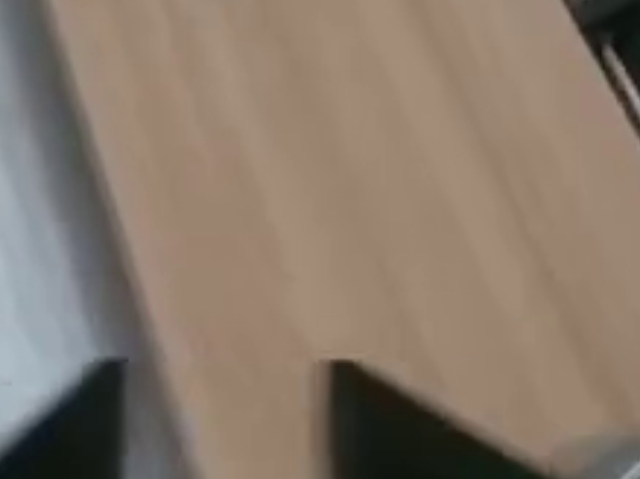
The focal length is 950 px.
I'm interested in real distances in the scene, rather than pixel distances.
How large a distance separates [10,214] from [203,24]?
0.095m

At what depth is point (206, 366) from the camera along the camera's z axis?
0.890 ft

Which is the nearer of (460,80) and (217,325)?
(217,325)

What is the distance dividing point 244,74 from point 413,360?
0.110 meters

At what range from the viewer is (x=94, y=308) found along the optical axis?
321mm

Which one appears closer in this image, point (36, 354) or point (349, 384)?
point (349, 384)

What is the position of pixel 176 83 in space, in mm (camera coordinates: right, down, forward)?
(-48, -52, 312)

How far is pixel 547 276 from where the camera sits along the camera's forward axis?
328mm

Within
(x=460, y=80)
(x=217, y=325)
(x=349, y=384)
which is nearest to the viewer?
(x=349, y=384)

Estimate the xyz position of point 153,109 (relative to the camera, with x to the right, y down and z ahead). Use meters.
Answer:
(-0.055, -0.042, 0.304)

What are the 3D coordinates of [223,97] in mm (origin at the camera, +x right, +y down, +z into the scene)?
(-33, -47, 315)

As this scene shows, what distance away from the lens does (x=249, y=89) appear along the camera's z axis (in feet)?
1.053

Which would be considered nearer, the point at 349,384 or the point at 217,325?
the point at 349,384

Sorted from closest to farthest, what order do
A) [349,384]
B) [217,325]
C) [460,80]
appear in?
[349,384] < [217,325] < [460,80]

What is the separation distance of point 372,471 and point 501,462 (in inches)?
0.54

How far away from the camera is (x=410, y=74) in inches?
13.74

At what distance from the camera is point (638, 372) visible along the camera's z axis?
0.321 meters

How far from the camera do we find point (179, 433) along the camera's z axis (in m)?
0.264

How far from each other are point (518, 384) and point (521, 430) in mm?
15

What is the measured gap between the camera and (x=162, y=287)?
277 mm

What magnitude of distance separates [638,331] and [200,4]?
18.0 centimetres

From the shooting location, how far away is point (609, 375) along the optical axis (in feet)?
1.040

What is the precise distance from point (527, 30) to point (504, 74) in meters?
0.027
